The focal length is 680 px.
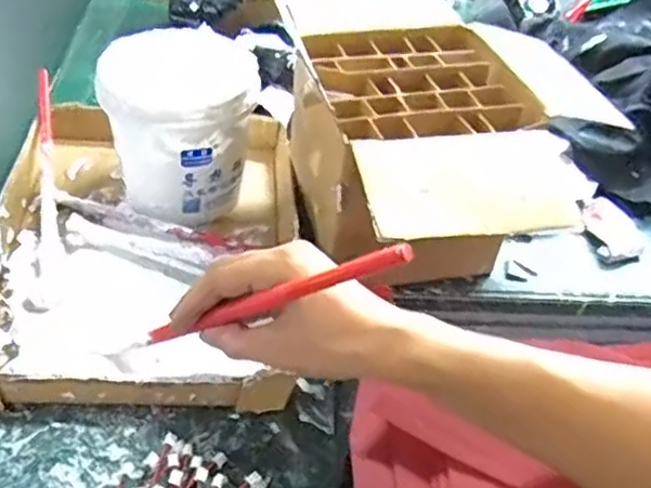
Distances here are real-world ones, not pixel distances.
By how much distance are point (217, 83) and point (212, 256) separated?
13.4 centimetres

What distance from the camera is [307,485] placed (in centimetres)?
41.5

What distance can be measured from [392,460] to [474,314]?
477mm

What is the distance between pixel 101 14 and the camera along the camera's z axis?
0.871 m

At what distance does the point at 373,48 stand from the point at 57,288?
30.6 cm

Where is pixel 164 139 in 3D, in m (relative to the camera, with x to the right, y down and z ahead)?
(-0.121, -0.078, 0.508)

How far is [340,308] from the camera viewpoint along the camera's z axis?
367mm

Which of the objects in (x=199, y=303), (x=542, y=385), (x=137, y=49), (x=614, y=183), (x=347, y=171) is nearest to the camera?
(x=542, y=385)

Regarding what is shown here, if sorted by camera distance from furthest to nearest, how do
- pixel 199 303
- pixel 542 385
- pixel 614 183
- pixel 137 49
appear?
pixel 614 183, pixel 137 49, pixel 199 303, pixel 542 385

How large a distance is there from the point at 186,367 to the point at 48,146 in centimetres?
26.6

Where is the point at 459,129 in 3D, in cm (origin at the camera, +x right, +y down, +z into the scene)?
(9.1, -7.7, 47.6)

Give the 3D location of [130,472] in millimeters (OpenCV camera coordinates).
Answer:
(-121, 142, 406)

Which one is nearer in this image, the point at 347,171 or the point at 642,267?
the point at 347,171

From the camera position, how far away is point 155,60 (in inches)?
21.20

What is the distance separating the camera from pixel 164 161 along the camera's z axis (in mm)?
528

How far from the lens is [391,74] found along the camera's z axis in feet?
1.708

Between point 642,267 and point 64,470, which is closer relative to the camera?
point 64,470

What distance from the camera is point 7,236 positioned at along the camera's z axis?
0.535 meters

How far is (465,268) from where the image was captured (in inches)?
21.97

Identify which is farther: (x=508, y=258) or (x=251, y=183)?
(x=251, y=183)

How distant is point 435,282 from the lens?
0.548 m

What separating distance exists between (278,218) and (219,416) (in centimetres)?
20.6

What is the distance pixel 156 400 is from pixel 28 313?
0.130 meters
